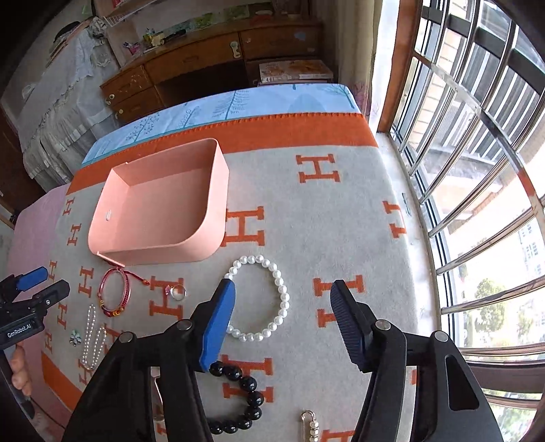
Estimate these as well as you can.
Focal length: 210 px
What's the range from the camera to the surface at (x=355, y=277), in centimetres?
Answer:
18.3cm
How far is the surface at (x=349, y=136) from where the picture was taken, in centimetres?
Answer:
25.6cm
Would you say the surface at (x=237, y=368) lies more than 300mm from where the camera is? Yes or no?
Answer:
No
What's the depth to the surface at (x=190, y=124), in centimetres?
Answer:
30.9cm
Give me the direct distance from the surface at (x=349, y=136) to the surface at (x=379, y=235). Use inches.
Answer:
5.8in
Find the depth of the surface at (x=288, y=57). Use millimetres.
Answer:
688mm
